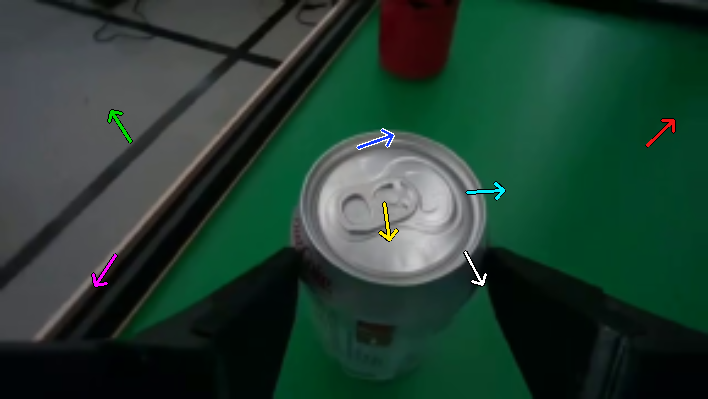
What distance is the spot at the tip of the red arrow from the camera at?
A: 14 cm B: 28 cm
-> B
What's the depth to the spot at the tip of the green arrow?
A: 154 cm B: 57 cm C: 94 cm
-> A
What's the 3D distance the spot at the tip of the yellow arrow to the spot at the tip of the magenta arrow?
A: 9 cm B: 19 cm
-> B
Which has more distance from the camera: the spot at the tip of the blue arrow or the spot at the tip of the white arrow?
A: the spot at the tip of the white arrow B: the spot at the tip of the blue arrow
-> A
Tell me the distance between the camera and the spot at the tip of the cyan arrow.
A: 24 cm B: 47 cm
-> A
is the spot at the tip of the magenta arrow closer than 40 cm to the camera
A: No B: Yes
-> B
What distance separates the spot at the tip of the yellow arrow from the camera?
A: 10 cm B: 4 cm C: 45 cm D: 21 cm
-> A
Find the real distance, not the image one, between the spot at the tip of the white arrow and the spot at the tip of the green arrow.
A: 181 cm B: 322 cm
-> A
